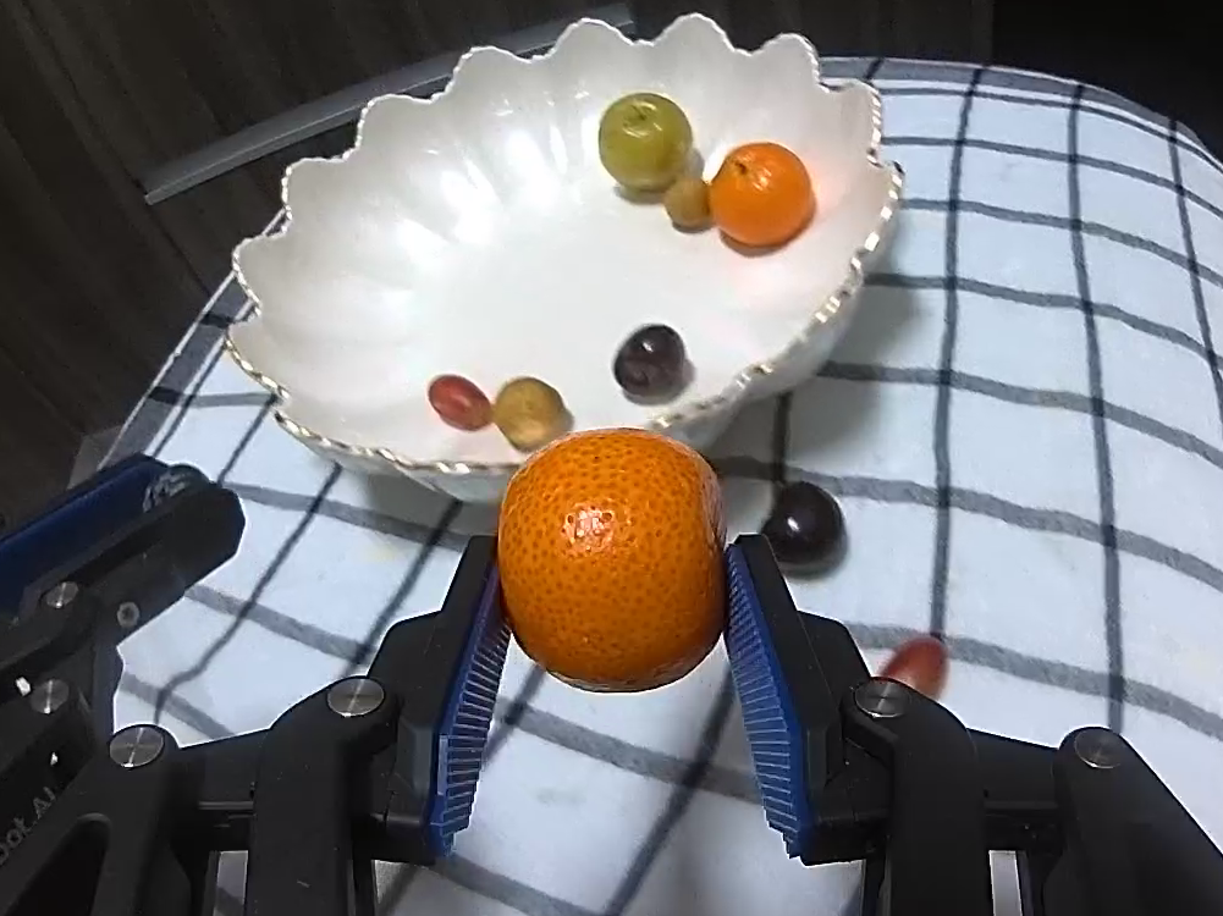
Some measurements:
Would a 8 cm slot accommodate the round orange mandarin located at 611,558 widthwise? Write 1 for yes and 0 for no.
1

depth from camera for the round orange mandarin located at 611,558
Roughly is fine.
10 cm.

